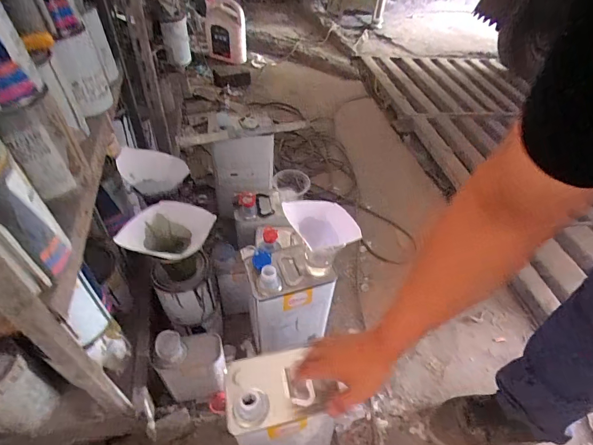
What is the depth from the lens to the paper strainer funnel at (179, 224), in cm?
57.2
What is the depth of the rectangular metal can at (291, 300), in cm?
75.0
